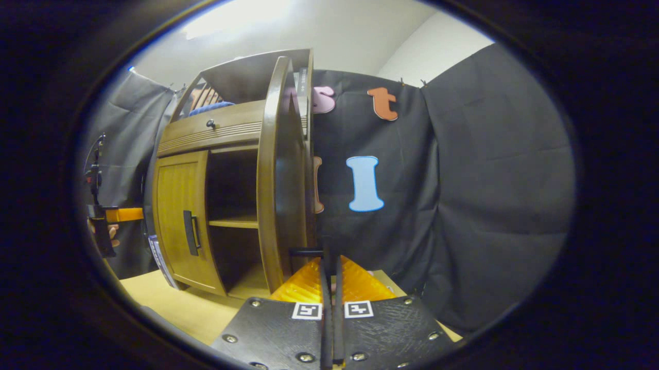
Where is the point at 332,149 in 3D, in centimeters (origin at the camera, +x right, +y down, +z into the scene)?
(1.0, -21.2, 75.6)

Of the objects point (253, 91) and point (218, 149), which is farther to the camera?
point (253, 91)

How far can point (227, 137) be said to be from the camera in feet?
1.121

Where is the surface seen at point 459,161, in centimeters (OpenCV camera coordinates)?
(68.6, -16.8, 67.1)

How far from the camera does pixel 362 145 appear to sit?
78.8 centimetres

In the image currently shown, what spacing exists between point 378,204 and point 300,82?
26.67 inches

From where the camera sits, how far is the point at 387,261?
2.476ft

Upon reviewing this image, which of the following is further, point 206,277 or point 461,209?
point 461,209

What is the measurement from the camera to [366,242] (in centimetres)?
74.1

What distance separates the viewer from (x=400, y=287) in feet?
2.514

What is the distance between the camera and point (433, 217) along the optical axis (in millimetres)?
807

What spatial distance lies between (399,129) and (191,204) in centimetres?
101.0

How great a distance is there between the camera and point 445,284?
0.649 meters

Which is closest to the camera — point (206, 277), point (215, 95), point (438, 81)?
point (206, 277)

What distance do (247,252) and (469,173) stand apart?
1132mm

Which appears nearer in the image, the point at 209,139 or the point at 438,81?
the point at 209,139

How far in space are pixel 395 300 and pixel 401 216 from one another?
0.792 meters

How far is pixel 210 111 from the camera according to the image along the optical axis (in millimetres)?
335

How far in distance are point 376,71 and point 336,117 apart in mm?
1832

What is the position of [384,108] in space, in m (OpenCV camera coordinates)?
(0.315, -0.534, 0.816)

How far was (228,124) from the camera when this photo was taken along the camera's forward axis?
0.342 m

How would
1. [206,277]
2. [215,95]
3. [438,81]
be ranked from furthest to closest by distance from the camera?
[438,81]
[215,95]
[206,277]

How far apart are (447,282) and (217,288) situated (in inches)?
44.11
